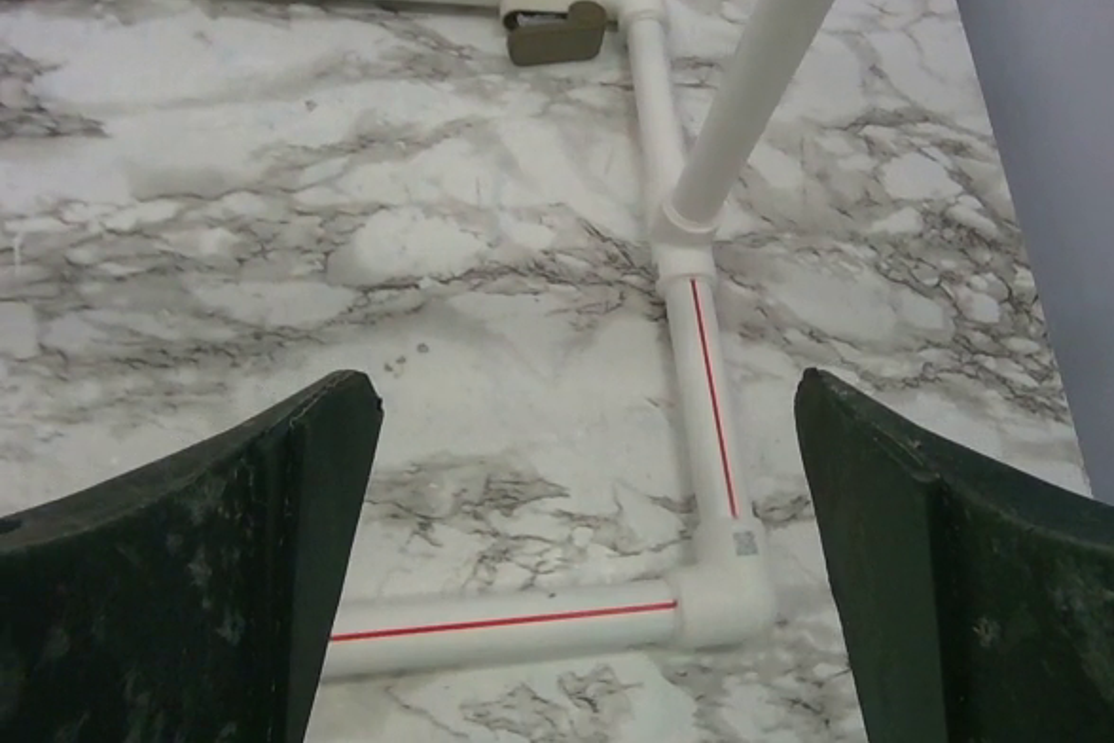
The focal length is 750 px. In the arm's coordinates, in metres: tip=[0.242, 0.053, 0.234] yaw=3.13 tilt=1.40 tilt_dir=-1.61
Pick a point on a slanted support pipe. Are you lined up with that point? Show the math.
Slanted support pipe: pixel (777, 23)
Spot straight below the gripper: (518, 574)
Gap right in the image ≈ 0.073 m
Gap up in the image ≈ 0.159 m
Image right, in the arm's axes = (cos(yaw), sin(yaw)) = (cos(3.13), sin(3.13)) = (-1.000, 0.012)
Image up, in the arm's axes = (-sin(yaw), cos(yaw)) = (-0.012, -1.000)
Move = gap right × image right + gap up × image up = 0.073 × (-1.000, 0.012) + 0.159 × (-0.012, -1.000) = (-0.075, -0.158) m
Target = tip + move = (0.242, 0.053) + (-0.075, -0.158) = (0.167, -0.105) m
Distance to move = √((-0.075)² + (-0.158)²) = 0.175 m
Lined up (within 0.02 m)? 0.175 ≥ 0.02, so no
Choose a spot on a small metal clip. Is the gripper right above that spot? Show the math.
Small metal clip: pixel (554, 29)
Spot straight below the gripper: (518, 574)
Gap right in the image ≈ 0.002 m
Gap up in the image ≈ 0.312 m
Image right, in the arm's axes = (cos(yaw), sin(yaw)) = (cos(3.13), sin(3.13)) = (-1.000, 0.012)
Image up, in the arm's axes = (-sin(yaw), cos(yaw)) = (-0.012, -1.000)
Move = gap right × image right + gap up × image up = 0.002 × (-1.000, 0.012) + 0.312 × (-0.012, -1.000) = (-0.006, -0.312) m
Target = tip + move = (0.242, 0.053) + (-0.006, -0.312) = (0.236, -0.259) m
Distance to move = √((-0.006)² + (-0.312)²) = 0.312 m
Lined up (within 0.02 m)? 0.312 ≥ 0.02, so no
